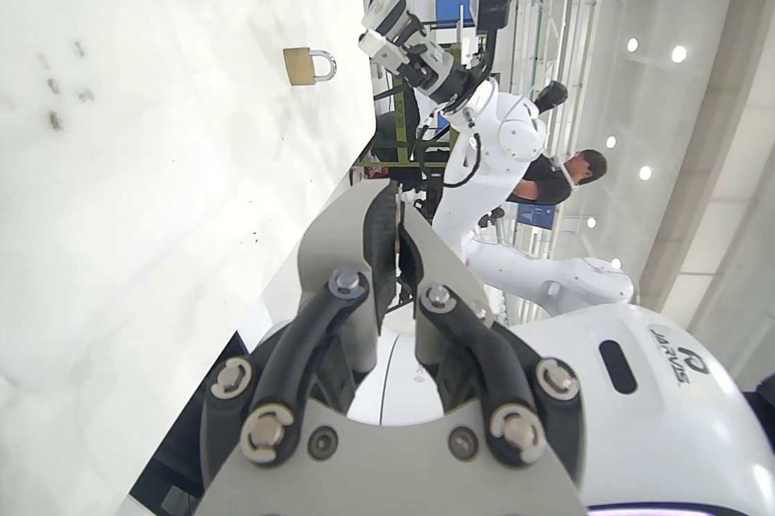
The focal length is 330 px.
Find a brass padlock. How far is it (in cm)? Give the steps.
Pixel: (299, 60)
Opposite edges: (309, 49), (309, 84)
Size in the image = 84 − 49 = 35 px
True size ≈ 4.2 cm
Depth = focal length × true size ÷ size in the image = 330 × 4.2 ÷ 35 = 39.6 cm
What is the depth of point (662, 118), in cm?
406.4
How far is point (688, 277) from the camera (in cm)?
397.0
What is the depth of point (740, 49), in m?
3.055
